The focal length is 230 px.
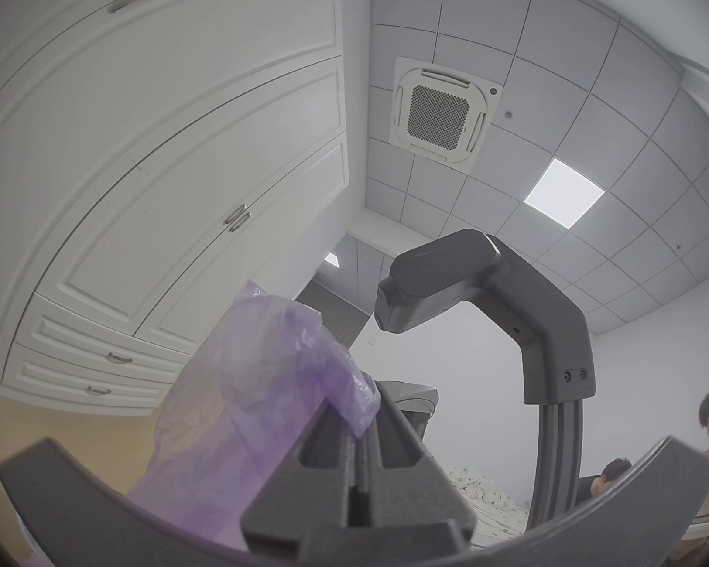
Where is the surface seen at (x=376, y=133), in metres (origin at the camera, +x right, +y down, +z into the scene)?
(0.236, -1.635, 2.151)

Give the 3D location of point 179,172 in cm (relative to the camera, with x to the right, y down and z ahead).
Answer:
(-51.1, -31.1, 51.1)

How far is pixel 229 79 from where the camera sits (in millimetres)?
448

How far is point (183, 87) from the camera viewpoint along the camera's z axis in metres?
0.36

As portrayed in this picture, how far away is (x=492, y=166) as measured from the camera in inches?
67.79

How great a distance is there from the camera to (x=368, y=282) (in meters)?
5.40

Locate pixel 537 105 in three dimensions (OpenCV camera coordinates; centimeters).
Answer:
(138.0, -130.8, 108.0)

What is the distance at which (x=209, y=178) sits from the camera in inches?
23.82

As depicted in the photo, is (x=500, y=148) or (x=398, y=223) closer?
(x=500, y=148)

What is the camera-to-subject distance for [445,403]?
2.15 meters

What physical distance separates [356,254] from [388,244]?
66.77 inches

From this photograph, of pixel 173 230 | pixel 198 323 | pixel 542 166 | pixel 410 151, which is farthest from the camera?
pixel 410 151

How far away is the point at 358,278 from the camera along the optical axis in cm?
557.8

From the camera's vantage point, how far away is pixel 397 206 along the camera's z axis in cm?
292.2

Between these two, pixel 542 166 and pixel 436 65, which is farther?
pixel 542 166

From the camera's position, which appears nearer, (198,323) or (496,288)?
(496,288)

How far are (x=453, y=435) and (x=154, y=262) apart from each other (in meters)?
2.74

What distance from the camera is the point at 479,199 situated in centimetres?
209.1

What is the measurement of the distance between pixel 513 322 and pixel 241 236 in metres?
0.97

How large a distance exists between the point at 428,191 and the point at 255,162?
7.160 feet

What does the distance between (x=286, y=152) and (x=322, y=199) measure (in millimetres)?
451

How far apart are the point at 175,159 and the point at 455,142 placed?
6.911 feet

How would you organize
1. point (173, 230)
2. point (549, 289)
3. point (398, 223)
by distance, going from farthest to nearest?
point (398, 223), point (173, 230), point (549, 289)
